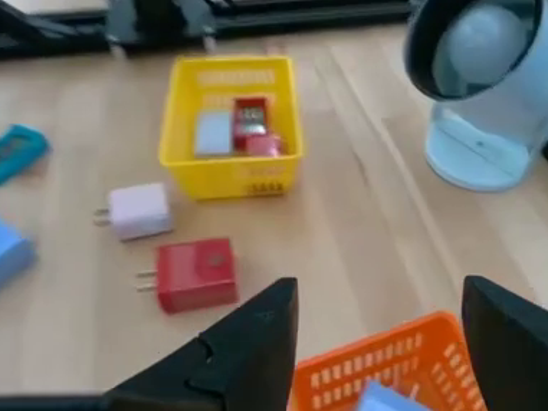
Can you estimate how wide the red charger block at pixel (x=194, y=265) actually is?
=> ~0.053 m
